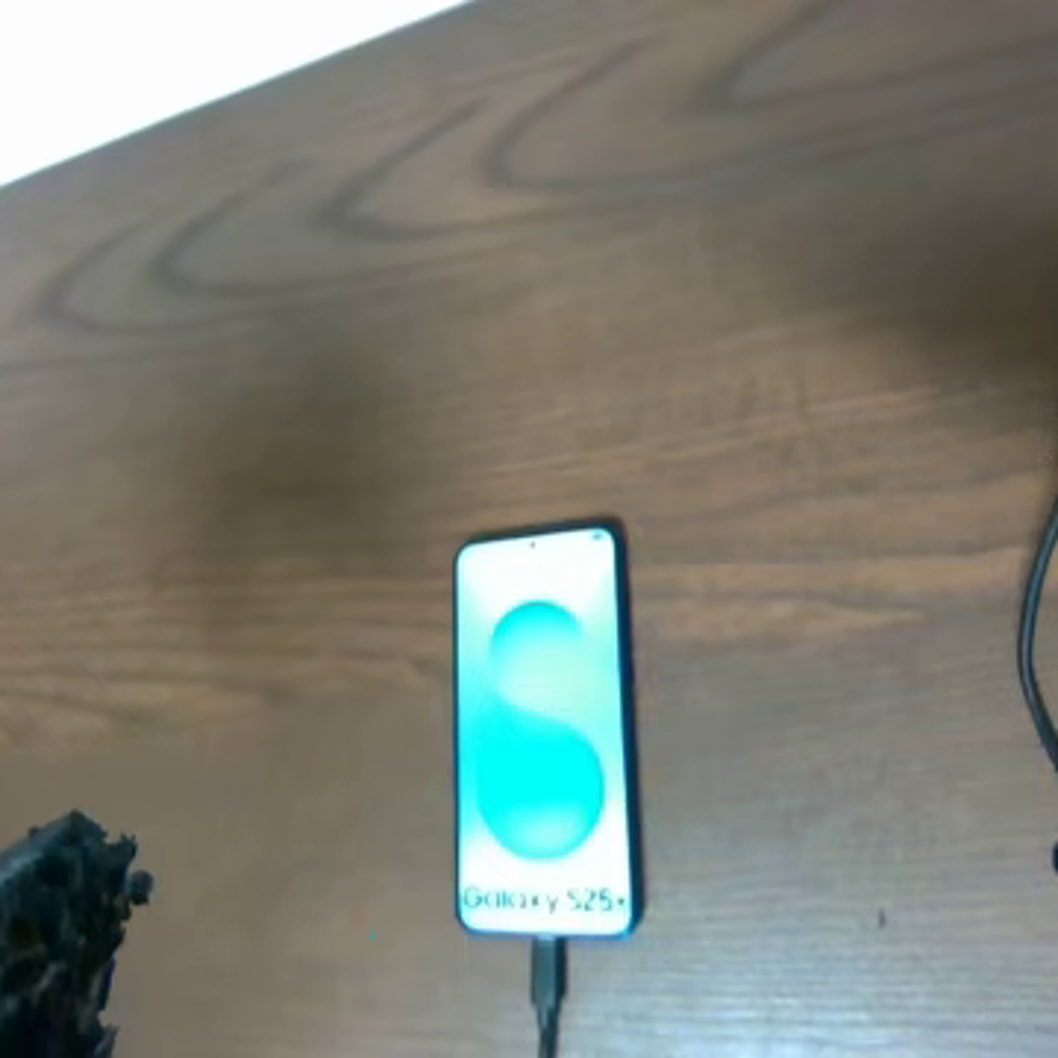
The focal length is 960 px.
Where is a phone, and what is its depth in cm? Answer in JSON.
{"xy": [548, 824], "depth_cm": 37.1}
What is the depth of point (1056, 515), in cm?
33.7
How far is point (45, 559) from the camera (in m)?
0.512
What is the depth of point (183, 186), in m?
0.542
